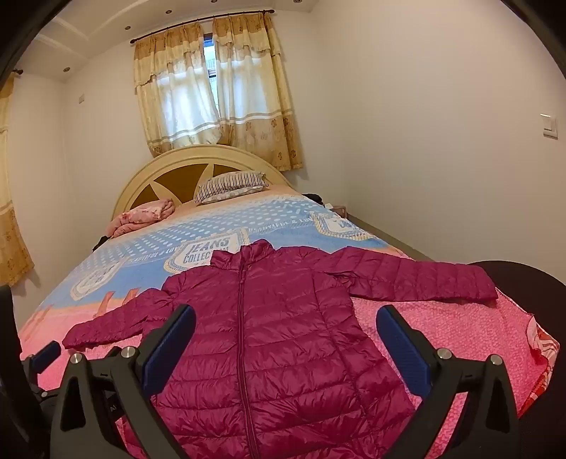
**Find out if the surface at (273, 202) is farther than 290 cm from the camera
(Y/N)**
N.

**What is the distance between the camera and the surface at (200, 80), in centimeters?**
It's roughly 153.8 cm from the lens.

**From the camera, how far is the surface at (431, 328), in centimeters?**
27.8 cm, roughly.

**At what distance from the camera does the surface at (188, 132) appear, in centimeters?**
Somewhere near 173.6 cm.

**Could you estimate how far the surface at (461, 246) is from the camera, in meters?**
1.006 m from the camera.

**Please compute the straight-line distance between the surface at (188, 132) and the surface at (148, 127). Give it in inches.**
About 16.9 in, straight-line.

